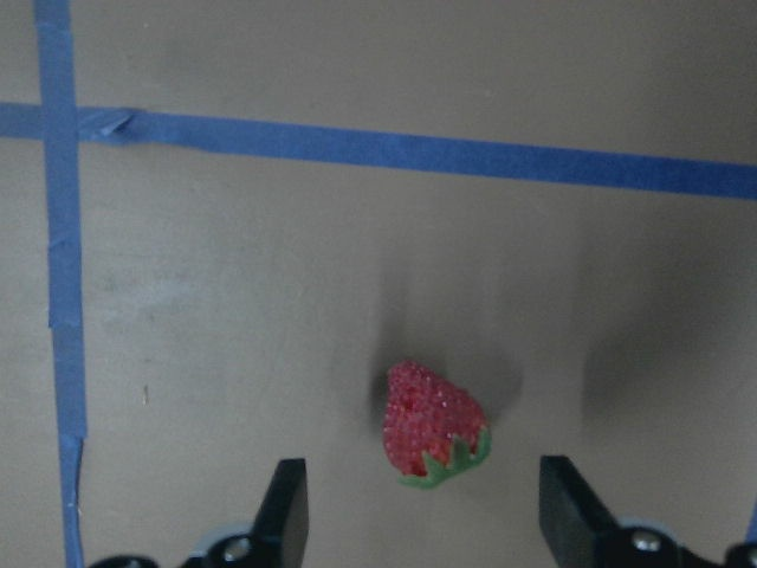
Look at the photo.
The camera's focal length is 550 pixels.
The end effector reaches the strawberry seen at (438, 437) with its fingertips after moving 0.4 centimeters to the right, 1.7 centimeters up and 0.7 centimeters back.
